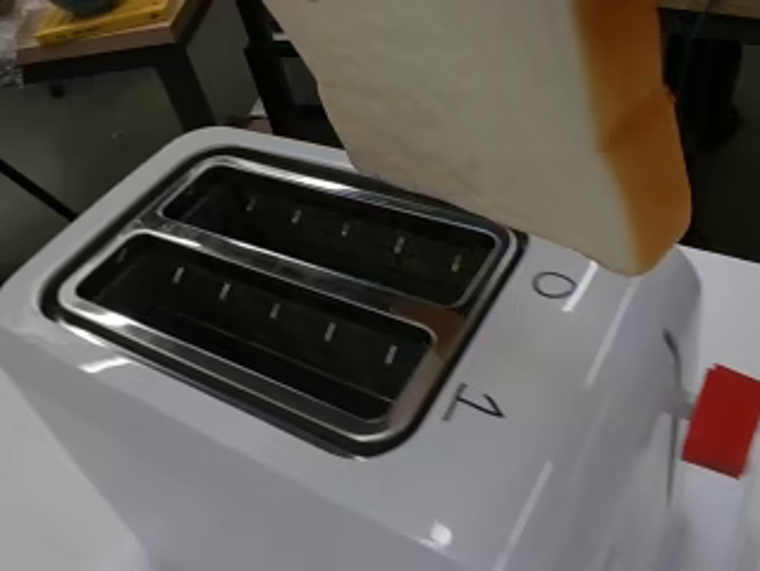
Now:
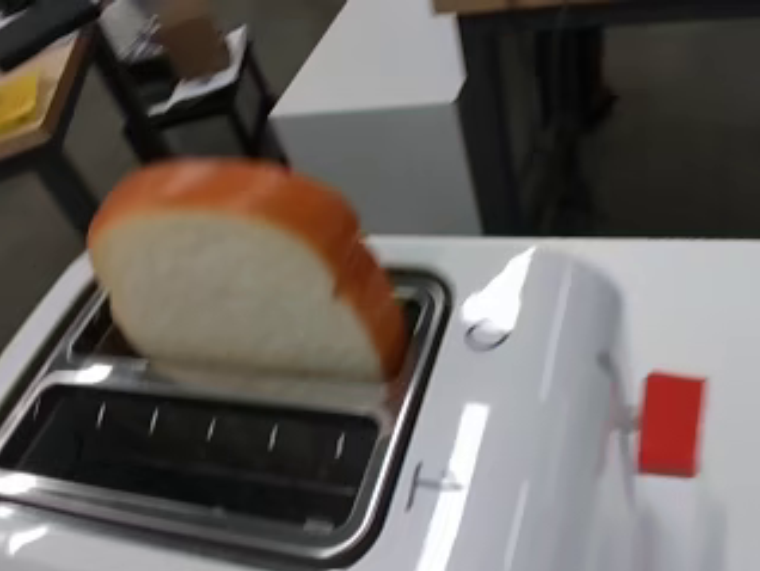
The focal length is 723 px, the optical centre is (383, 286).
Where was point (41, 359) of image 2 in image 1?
[134, 212]
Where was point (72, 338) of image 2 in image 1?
[166, 200]
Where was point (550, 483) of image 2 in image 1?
[585, 433]
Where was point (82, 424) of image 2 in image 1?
[159, 278]
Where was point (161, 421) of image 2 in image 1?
[231, 294]
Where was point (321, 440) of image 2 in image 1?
[374, 344]
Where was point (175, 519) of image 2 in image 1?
[225, 377]
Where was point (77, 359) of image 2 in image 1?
[166, 220]
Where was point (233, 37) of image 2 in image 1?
out of view
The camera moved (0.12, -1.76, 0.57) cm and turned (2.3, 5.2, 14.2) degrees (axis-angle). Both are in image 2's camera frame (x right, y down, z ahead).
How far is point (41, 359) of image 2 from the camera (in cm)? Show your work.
In image 1: (134, 212)
Lens distortion: small
With the camera's turn undone = (134, 212) rotated by (-2.3, -5.2, -14.2) degrees = (52, 313)
Shift in y = 313 − 359 = -46 px
Pixels from centre = 313 − 286 = 27 px
Depth = (focal length × move down − pixels from centre × move ahead) / shift = (723 × (-1.76) − 27 × 0.57) / (-46) = (-1272.48 − 15.39) / (-46) = -1287.87 / (-46) = 28.0 cm
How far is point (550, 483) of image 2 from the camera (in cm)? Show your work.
In image 1: (585, 433)
Lens distortion: small
With the camera's turn undone = (585, 433) rotated by (-2.3, -5.2, -14.2) degrees = (550, 414)
Shift in y = 414 − 483 = -69 px
Pixels from centre = 414 − 286 = 128 px
Depth = (focal length × move down − pixels from centre × move ahead) / shift = (723 × (-1.76) − 128 × 0.57) / (-69) = (-1272.48 − 72.96) / (-69) = -1345.44 / (-69) = 19.5 cm
